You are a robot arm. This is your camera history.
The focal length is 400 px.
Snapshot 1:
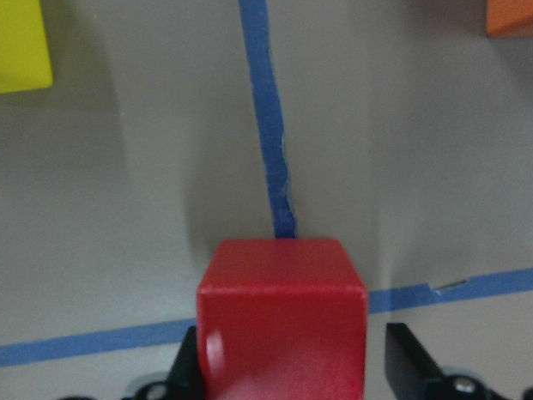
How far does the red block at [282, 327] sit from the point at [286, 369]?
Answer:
Looks like 1.3 centimetres.
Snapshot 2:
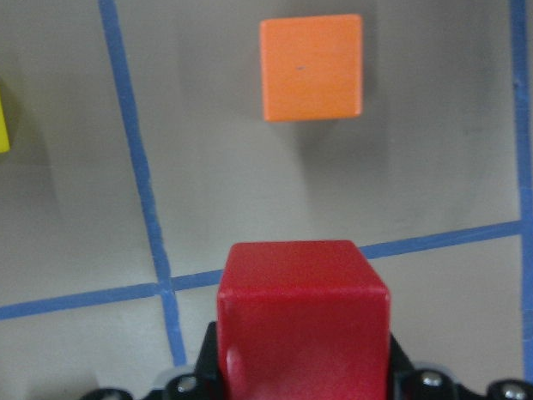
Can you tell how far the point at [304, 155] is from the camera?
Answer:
I'd estimate 25.4 centimetres.
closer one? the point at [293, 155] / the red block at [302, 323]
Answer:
I'd say the red block at [302, 323].
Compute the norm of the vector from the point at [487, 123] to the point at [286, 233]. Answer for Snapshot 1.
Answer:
roughly 8.8 centimetres
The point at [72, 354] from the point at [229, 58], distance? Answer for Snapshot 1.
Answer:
Close to 14.0 centimetres.
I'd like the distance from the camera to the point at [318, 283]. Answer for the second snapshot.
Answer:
I'd estimate 11.9 centimetres.
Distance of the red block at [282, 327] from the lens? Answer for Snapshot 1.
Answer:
Somewhere near 11.2 centimetres.
